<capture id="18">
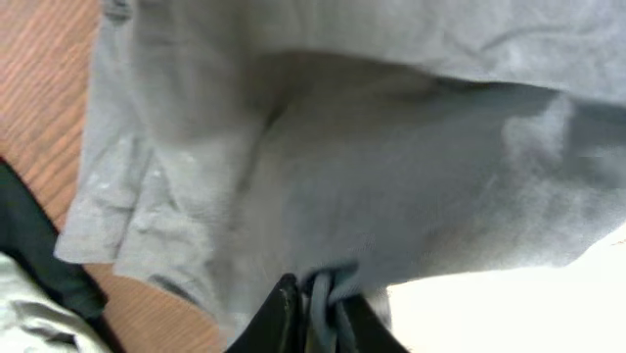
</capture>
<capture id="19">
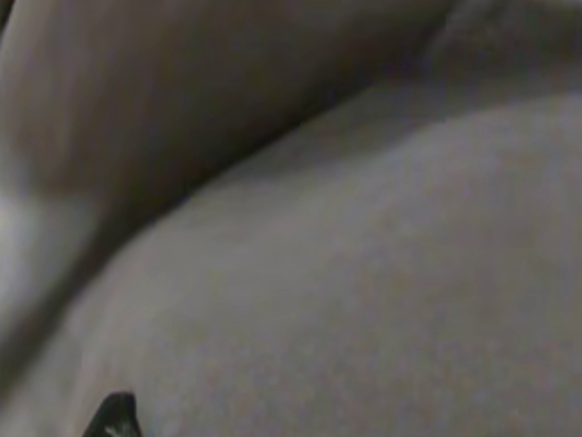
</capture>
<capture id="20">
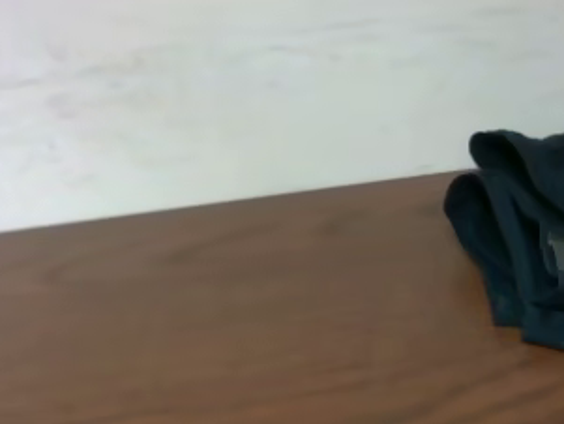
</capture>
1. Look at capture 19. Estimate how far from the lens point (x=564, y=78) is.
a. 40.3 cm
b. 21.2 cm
b
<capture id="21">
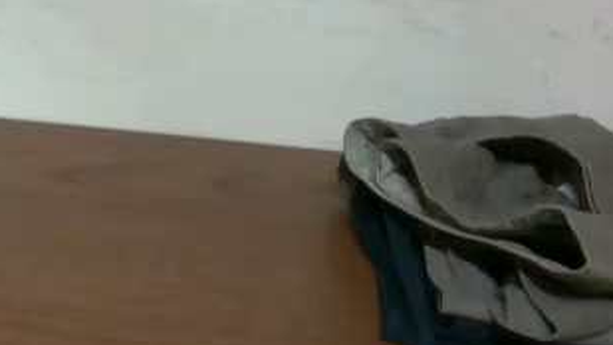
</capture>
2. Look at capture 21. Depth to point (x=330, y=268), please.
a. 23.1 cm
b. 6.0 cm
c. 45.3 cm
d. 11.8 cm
c
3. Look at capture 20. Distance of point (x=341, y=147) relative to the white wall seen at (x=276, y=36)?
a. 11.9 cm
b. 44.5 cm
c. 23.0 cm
a
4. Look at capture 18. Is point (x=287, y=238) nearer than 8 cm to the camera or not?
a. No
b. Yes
a
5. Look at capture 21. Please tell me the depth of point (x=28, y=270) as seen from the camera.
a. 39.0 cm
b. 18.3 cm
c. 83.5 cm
a
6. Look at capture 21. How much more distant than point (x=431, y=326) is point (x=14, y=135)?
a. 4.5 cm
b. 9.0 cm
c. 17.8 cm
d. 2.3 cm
c
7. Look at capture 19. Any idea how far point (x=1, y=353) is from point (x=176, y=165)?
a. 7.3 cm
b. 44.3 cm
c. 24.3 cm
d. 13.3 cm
a
